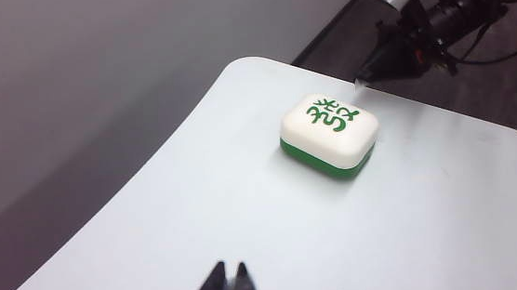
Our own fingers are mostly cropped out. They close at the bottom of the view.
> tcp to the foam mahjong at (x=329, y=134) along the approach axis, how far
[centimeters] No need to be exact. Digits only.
33
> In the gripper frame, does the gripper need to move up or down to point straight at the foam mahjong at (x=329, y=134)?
down
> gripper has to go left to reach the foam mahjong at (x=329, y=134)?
No
